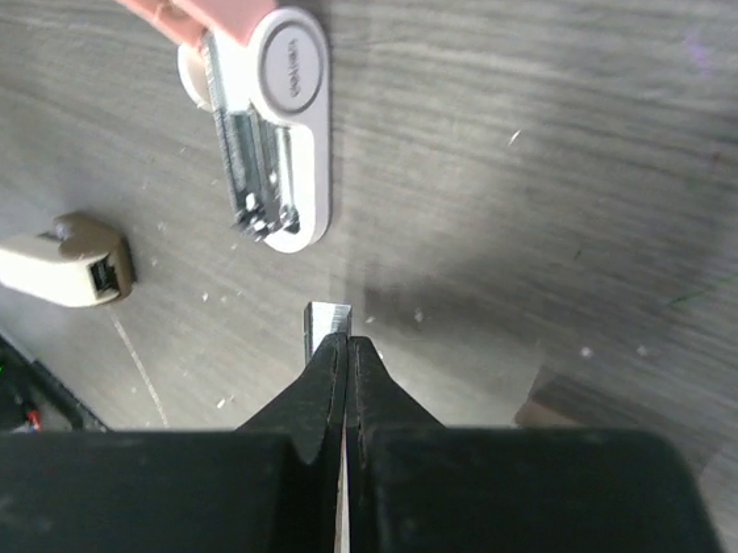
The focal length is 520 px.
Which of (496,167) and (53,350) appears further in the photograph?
(53,350)

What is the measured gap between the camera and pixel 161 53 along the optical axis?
0.17 meters

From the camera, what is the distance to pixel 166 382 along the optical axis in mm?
266

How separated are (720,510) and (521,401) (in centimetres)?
4.7

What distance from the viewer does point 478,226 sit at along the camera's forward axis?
123mm

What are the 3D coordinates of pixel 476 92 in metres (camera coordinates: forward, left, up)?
(0.111, -0.023, 0.039)

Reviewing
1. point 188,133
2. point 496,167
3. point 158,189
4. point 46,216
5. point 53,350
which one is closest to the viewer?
point 496,167

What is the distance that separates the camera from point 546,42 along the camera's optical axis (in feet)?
0.33

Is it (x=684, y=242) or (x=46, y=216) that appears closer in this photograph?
(x=684, y=242)

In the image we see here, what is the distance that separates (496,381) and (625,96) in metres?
0.07

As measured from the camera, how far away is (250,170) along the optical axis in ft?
0.45

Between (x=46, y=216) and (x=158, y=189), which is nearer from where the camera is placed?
(x=158, y=189)

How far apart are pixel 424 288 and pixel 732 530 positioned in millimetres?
87

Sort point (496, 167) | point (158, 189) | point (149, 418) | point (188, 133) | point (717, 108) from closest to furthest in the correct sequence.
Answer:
point (717, 108), point (496, 167), point (188, 133), point (158, 189), point (149, 418)

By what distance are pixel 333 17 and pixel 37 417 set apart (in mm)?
437

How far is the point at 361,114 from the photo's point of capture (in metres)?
0.13

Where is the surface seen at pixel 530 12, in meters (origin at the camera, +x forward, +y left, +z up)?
(0.099, -0.031, 0.050)

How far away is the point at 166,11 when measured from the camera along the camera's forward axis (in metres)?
0.11

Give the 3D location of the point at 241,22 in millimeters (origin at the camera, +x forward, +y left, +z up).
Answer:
(109, 27, 54)

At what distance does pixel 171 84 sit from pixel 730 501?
0.19 m

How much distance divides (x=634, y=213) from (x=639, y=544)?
0.278ft

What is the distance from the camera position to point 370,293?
0.15 m

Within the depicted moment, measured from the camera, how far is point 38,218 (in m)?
0.29
